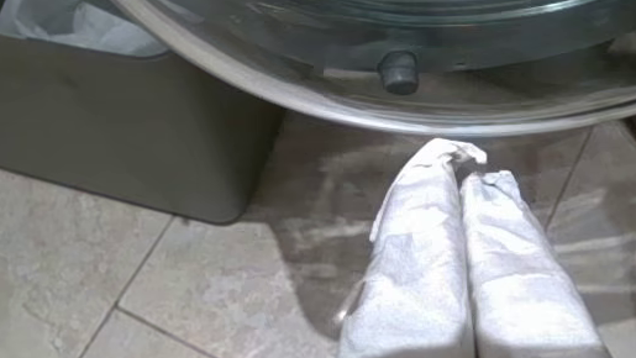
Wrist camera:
Operator: Compute the depth of point <238, 114> in camera coordinates. Give it in centimetres. Tell me briefly.
Robot: Measured from the camera, point <238, 114> is 71.7 centimetres away.
Operator: What's the distance to the solid grey bin seen at <26, 99> from the camera position in centimetres? Use a full sentence.
Robot: In this image, the depth of the solid grey bin seen at <26, 99> is roughly 67.9 centimetres.
Operator: How far is point <238, 114> away from point <248, 116> in centimetres? Tell me briefly.
Robot: From point <238, 114> to point <248, 116> it is 2.6 centimetres.
Operator: What distance is point <220, 321> from the camera at in centimetres? Tell me briefly.
Robot: Along the camera's viewing axis, point <220, 321> is 77.0 centimetres out.
Operator: Between point <187, 85> and the solid grey bin seen at <26, 99>, what's the distance in centimetres? Use a full sentence.
Robot: The segment joining point <187, 85> and the solid grey bin seen at <26, 99> has a length of 16.5 centimetres.
Operator: Where along the depth axis is point <121, 331>, counting from the camera in centimetres? Tell me briefly.
Robot: The photo places point <121, 331> at a depth of 77.7 centimetres.
Operator: Point <59, 256> is how far from the camera in centimetres? Use a full sentence.
Robot: From the viewpoint of this photo, point <59, 256> is 82.0 centimetres away.
Operator: distance camera point <187, 85>
Give it in centimetres. Tell me briefly.
Robot: From the lens, point <187, 85> is about 59.5 centimetres away.
